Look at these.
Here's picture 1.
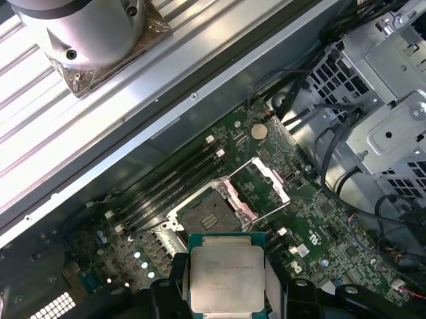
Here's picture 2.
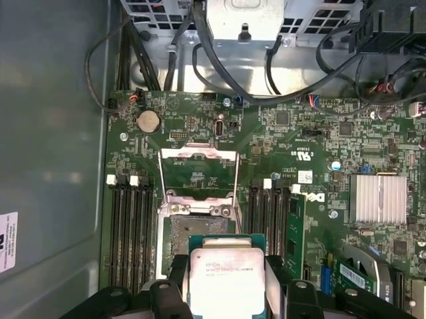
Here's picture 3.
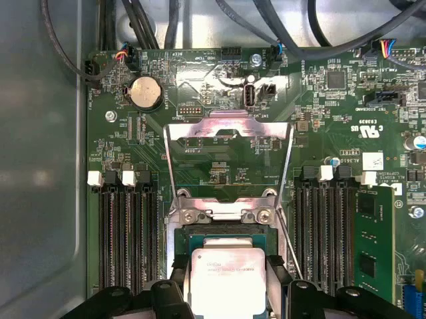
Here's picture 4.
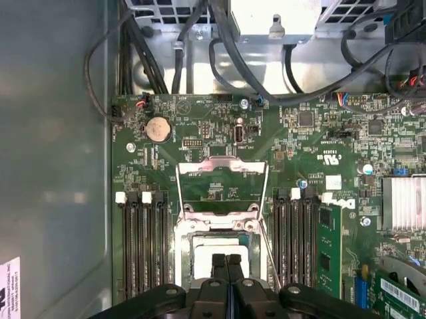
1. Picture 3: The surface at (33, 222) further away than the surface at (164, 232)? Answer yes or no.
no
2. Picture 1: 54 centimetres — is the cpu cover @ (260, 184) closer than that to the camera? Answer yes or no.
yes
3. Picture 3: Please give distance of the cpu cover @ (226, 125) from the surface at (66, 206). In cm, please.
about 10.8 centimetres
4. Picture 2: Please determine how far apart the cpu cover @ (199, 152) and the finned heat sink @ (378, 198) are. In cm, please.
about 16.3 centimetres
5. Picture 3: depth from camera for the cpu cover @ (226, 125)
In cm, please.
about 16.8 centimetres
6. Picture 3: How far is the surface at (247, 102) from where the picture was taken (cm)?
about 16.2 centimetres
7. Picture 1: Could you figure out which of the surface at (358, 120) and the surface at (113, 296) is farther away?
the surface at (358, 120)
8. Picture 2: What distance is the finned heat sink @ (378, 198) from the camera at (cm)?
about 22.8 centimetres
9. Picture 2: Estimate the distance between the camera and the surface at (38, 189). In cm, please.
about 16.0 centimetres
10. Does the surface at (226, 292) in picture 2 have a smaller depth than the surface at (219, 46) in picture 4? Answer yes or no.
yes
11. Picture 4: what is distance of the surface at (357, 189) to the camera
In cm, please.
about 21.9 centimetres
